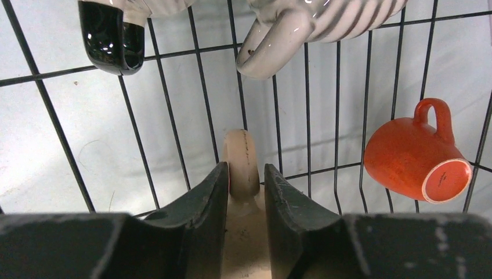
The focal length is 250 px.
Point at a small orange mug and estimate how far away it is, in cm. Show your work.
Position in the image: (415, 162)
Edge pixels: (395, 119), (447, 201)
Span in the image = √((447 - 395)² + (201 - 119)²) = 97 px
True span ≈ 7.3 cm
Distance = focal length · true span / span in the image = 250 · 7.3 / 97 = 18.8 cm
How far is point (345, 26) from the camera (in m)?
0.11
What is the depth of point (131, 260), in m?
0.04
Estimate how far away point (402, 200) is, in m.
0.29
